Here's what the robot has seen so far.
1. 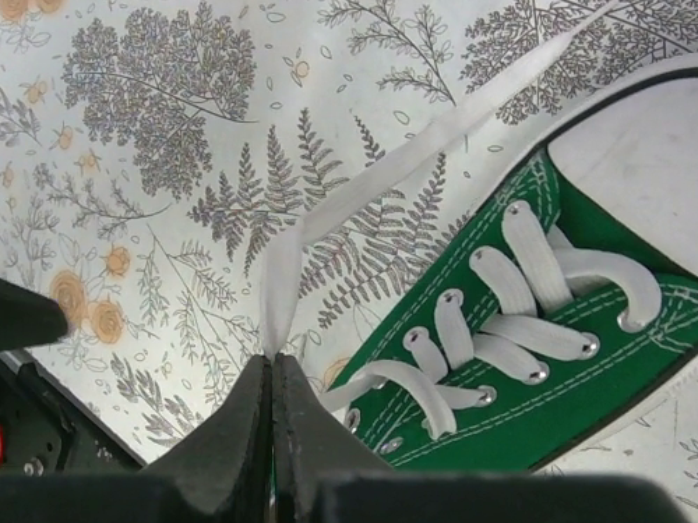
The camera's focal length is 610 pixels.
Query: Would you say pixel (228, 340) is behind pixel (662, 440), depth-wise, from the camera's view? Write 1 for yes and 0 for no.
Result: 1
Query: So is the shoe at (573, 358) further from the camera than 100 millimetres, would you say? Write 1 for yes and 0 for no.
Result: 1
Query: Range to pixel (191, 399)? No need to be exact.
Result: 330 millimetres
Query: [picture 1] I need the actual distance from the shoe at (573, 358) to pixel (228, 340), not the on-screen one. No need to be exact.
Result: 180 millimetres
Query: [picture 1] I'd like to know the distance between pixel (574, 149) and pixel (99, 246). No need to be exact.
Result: 277 millimetres
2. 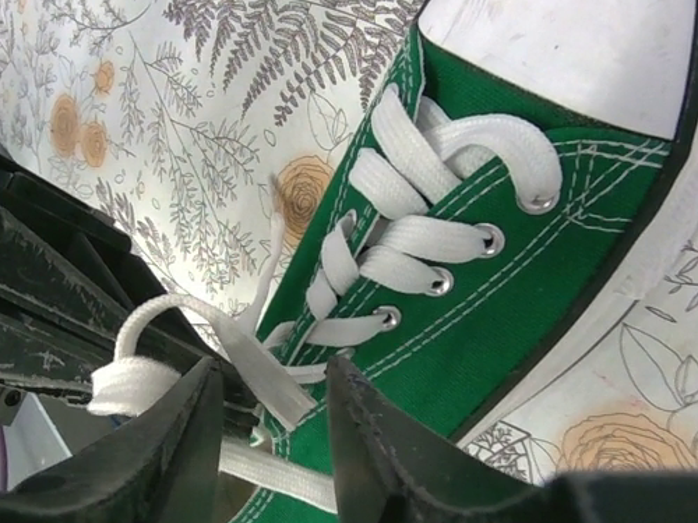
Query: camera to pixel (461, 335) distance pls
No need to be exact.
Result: 171 millimetres
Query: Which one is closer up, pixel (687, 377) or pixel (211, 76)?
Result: Pixel (687, 377)
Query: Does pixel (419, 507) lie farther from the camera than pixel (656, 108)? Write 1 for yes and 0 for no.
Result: 0
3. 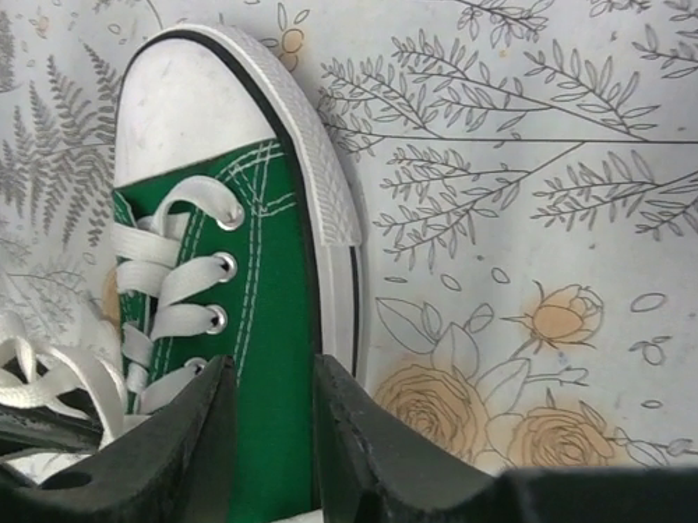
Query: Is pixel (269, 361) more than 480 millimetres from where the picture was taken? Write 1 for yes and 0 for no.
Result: 0
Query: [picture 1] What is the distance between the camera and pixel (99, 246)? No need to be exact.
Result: 364 millimetres
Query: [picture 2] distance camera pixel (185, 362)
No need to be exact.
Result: 153 millimetres
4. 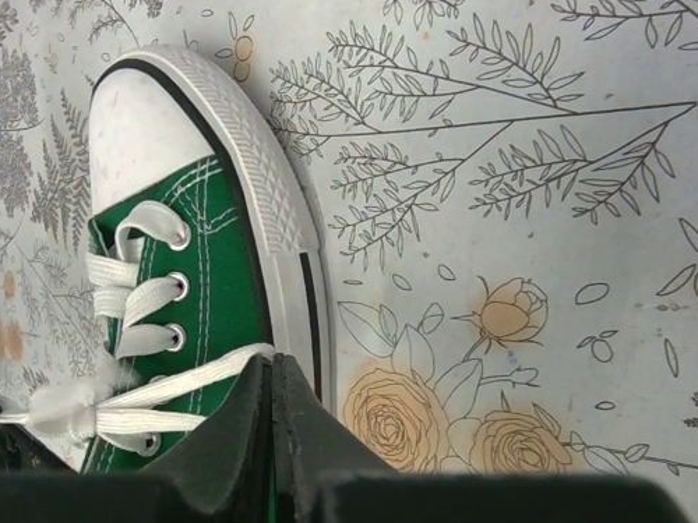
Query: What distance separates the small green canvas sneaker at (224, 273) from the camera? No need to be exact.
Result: 192 millimetres
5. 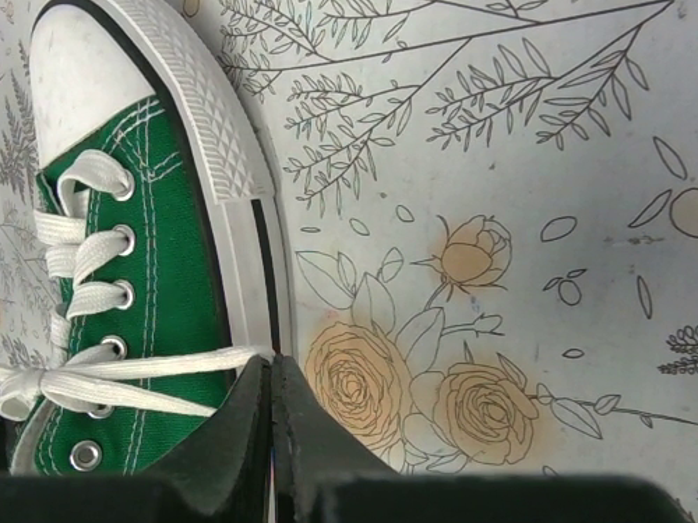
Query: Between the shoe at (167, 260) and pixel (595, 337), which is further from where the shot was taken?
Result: The shoe at (167, 260)
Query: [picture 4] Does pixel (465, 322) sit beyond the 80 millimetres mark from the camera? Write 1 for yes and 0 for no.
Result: 1
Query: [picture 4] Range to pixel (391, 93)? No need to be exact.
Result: 185 millimetres
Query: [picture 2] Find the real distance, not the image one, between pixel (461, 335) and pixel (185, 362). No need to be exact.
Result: 76 millimetres
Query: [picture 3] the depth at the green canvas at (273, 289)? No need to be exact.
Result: 192 millimetres
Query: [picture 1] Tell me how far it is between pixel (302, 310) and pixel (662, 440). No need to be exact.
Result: 158 millimetres
